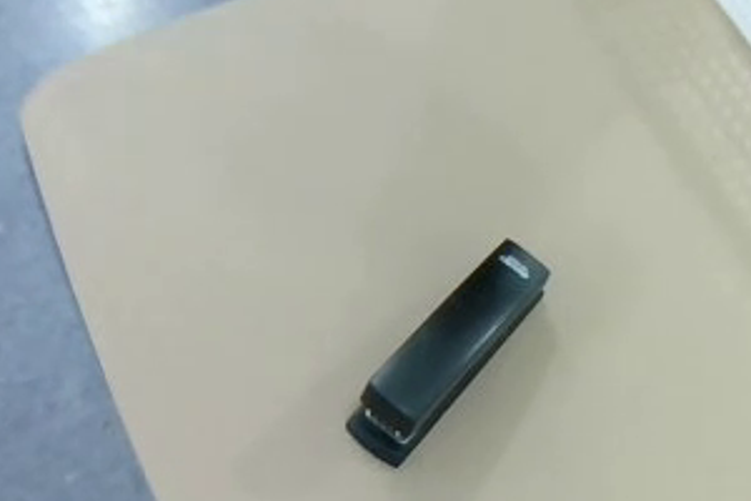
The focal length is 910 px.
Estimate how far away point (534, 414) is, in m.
0.449
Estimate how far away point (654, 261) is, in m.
0.491
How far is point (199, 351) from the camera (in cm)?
42.8
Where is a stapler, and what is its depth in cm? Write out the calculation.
Pixel: (449, 351)
Edge pixels: (363, 448), (528, 253)
Apparent size = sqrt((528 - 363)**2 + (448 - 253)**2) = 255 px
Real size ~ 12.0 cm
Depth = focal length * real size / apparent size = 910 * 12.0 / 255 = 42.8 cm
